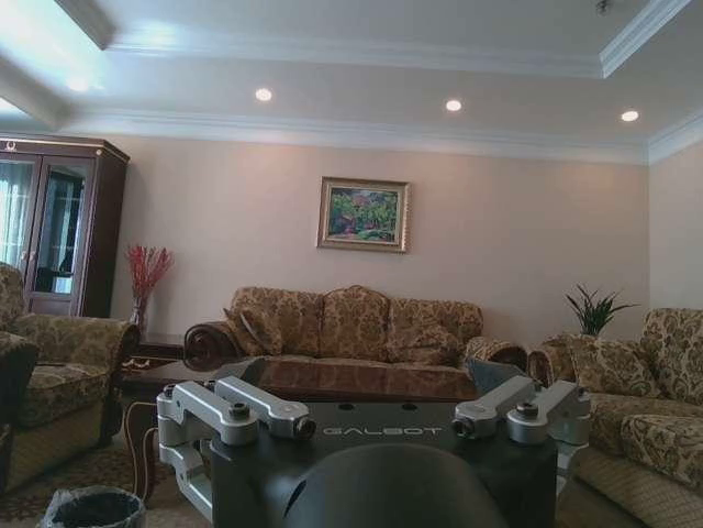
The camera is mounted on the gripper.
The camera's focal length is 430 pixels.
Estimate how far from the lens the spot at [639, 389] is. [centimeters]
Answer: 219.1
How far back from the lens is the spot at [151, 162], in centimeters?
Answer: 382.4
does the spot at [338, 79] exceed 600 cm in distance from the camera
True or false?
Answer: False.
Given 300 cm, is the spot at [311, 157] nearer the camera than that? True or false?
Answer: False.
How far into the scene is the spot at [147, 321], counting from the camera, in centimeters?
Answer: 366.9
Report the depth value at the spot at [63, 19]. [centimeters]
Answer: 261.3
